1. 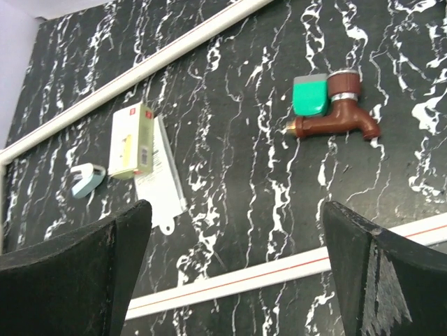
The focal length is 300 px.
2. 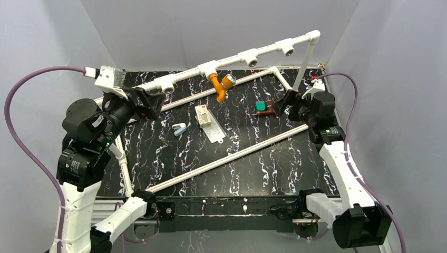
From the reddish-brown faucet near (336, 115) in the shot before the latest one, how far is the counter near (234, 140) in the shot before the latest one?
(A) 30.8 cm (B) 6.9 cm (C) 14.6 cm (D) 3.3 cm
C
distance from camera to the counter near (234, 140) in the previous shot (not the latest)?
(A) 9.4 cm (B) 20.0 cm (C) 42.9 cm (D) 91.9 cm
C
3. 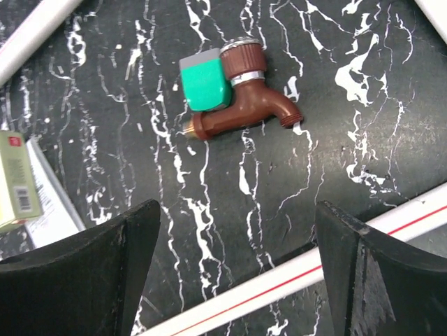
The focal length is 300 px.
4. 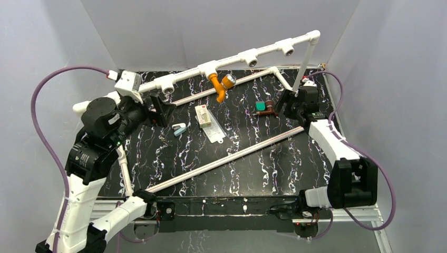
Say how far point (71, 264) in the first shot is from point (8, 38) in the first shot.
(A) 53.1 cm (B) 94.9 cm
B
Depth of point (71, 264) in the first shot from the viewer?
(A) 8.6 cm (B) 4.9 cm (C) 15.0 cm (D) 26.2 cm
A
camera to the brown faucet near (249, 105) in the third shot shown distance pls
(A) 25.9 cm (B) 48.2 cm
A
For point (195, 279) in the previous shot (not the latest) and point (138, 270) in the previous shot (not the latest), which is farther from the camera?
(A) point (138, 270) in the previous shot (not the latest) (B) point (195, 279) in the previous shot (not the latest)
B
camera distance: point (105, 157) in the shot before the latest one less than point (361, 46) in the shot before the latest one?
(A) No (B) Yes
A
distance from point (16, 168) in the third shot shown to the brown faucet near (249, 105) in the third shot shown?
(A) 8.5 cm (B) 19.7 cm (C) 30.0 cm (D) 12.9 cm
C
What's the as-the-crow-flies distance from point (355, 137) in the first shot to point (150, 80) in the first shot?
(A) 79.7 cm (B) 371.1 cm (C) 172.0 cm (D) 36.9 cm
D
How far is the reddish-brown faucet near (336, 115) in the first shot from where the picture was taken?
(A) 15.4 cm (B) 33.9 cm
B
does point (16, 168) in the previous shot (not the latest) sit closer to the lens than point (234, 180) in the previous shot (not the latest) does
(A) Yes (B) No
B
